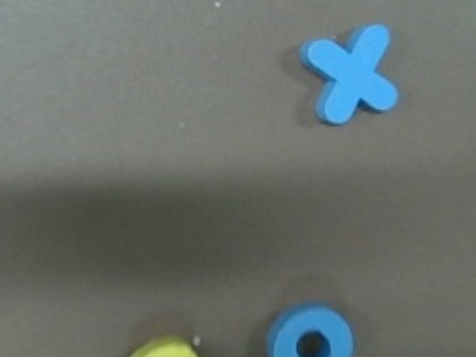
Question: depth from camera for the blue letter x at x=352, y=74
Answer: Looks like 0.207m.

